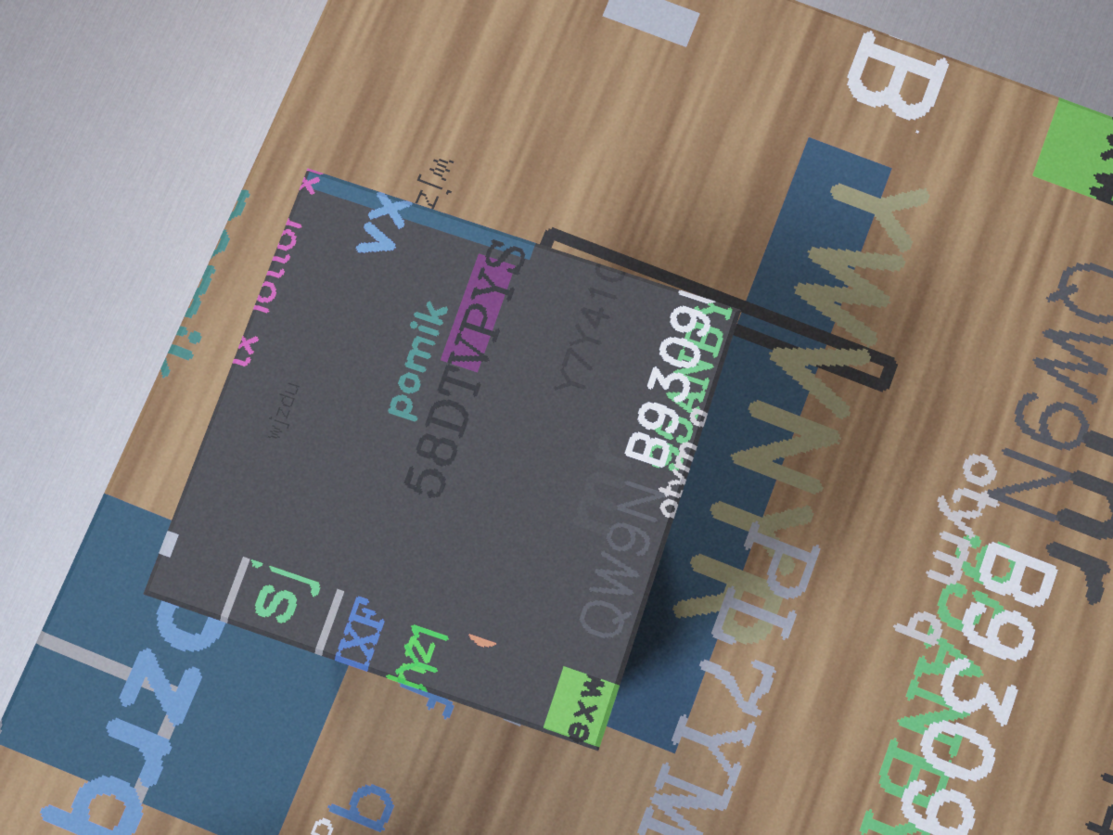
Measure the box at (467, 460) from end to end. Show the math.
Real size ≈ 7.1 cm
Edge pixels: (226, 378), (669, 530)
Size in the image = √((669 − 226)² + (530 − 378)²) = 468 px
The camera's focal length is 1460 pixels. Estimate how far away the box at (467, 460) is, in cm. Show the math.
Distance = focal length × real size ÷ size in the image = 1460 × 7.1 ÷ 468 = 22.1 cm
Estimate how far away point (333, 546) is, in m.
0.218
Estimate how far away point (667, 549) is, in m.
0.412
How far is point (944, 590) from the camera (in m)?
0.411
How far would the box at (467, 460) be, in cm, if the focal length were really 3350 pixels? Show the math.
Distance = focal length × real size ÷ size in the image = 3350 × 7.1 ÷ 468 = 50.8 cm
